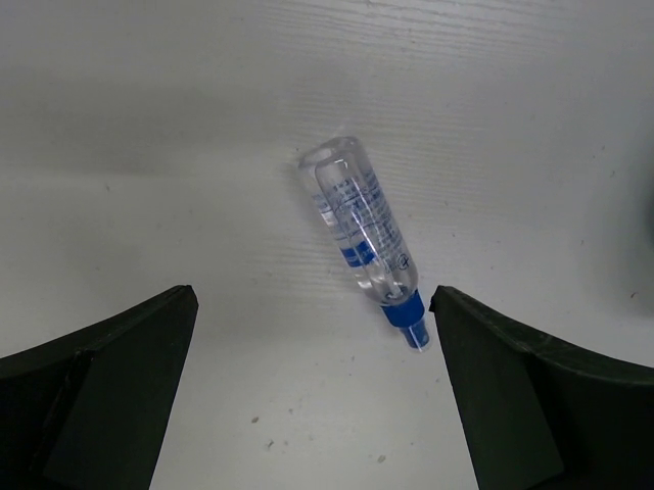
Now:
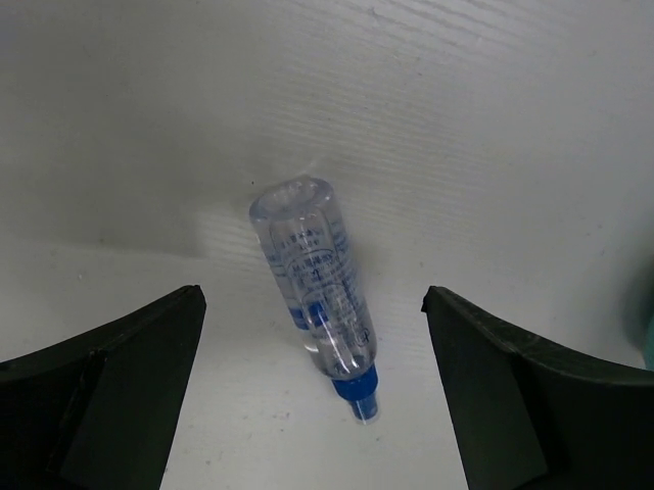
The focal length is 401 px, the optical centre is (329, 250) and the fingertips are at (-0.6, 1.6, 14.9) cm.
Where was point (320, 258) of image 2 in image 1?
[358, 203]
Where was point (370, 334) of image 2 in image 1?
[409, 259]
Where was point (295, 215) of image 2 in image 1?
[332, 160]
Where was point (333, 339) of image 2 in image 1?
[379, 269]
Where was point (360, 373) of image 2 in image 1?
[405, 298]
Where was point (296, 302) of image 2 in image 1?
[346, 242]
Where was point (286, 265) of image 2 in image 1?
[333, 211]
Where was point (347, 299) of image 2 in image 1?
[386, 232]
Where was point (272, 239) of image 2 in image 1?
[319, 187]
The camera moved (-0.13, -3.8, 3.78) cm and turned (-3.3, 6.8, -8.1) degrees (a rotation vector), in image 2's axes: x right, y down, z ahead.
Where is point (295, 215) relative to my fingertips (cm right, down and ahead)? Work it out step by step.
Match in image 1: (332, 160)
Lens distortion: small
With the camera's turn undone = (332, 160) rotated by (3.3, -6.8, 8.1) degrees = (299, 133)
Disparity in y = 133 - 215 = -82 px
Pixels from centre = 133 - 250 = -117 px
Depth = (focal length * move down - pixels from centre * move ahead) / disparity = (401 * (-3.8) - (-117) * 3.78) / (-82) = (-1523.8 - (-442.26)) / (-82) = -1081.54 / (-82) = 13.2 cm
Right of the camera = (x - centre x) * depth / focal length = (295 - 329) * 13.2 / 401 = -1.1 cm
Down from the camera = (y - centre y) * depth / focal length = (215 - 250) * 13.2 / 401 = -1.2 cm
From the fingertips = (right, down, depth) - fingertips = (-1.1, -1.2, 13.2) - (-0.6, 1.6, 14.9) = (-0.5, -2.8, -1.7) cm
Between the fingers? no
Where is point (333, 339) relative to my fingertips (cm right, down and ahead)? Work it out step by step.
Match in image 1: (379, 269)
Lens distortion: small
With the camera's turn undone = (379, 269) rotated by (3.3, -6.8, 8.1) degrees = (330, 249)
Disparity in y = 249 - 339 = -90 px
Pixels from centre = 249 - 250 = -1 px
Depth = (focal length * move down - pixels from centre * move ahead) / disparity = (401 * (-3.8) - (-1) * 3.78) / (-90) = (-1523.8 - (-3.78)) / (-90) = -1520.02 / (-90) = 16.9 cm
Right of the camera = (x - centre x) * depth / focal length = (333 - 329) * 16.9 / 401 = 0.2 cm
Down from the camera = (y - centre y) * depth / focal length = (339 - 250) * 16.9 / 401 = 3.8 cm
From the fingertips = (right, down, depth) - fingertips = (0.2, 3.8, 16.9) - (-0.6, 1.6, 14.9) = (0.8, 2.2, 2.0) cm
Between the fingers? no
